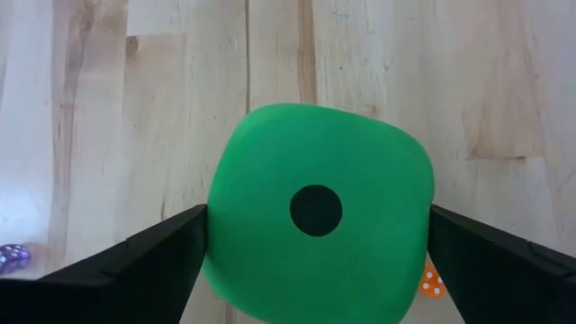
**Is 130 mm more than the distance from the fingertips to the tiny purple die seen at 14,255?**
no

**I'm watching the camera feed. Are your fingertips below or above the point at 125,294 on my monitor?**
above

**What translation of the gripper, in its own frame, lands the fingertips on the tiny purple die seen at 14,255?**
left: 177 mm, down: 56 mm, forward: 48 mm

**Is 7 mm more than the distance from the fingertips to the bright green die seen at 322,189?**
no

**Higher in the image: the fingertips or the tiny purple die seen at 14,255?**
the fingertips

